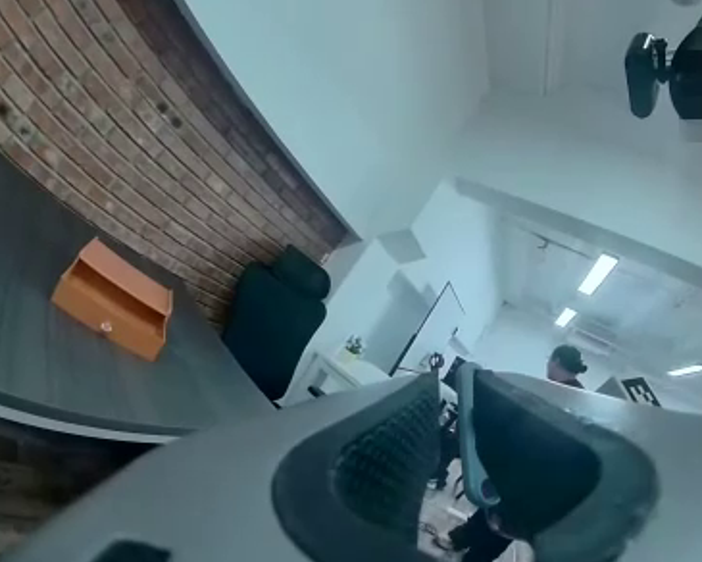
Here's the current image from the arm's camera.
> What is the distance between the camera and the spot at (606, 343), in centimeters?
Roughly 430.3 centimeters from the viewpoint.
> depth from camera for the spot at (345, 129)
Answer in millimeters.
Close to 1229 millimeters.
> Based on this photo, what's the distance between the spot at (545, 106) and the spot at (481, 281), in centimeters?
Close to 276.6 centimeters.
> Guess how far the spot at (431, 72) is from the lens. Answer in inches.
It's roughly 53.7 inches from the lens.
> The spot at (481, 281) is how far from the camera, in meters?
Somewhere near 3.934 meters.
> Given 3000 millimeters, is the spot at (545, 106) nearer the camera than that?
Yep.
